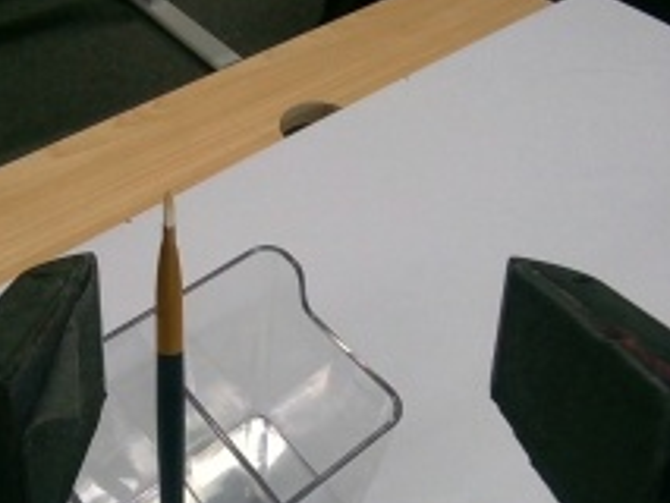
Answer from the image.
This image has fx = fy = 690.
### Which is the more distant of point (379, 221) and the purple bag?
This image doesn't seem to have a purple bag in it.

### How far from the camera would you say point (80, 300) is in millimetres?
87 mm

